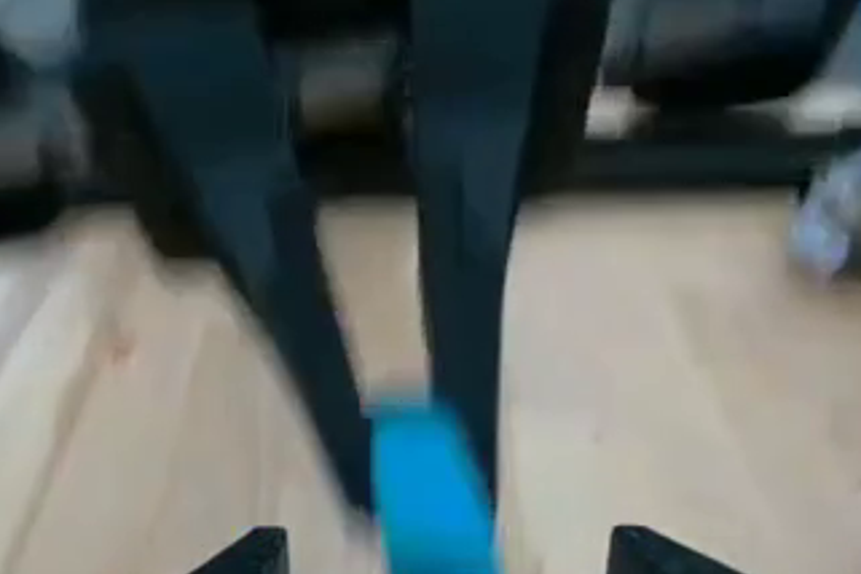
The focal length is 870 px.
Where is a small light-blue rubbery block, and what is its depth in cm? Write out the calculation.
Pixel: (433, 500)
Endpoints: (391, 568), (494, 551)
Apparent size = sqrt((494 - 391)**2 + (568 - 551)**2) = 104 px
Real size ~ 1.1 cm
Distance from the camera = focal length * real size / apparent size = 870 * 1.1 / 104 = 9.2 cm
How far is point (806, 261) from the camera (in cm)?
44.7
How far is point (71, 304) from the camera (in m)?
0.465
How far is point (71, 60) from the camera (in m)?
0.131
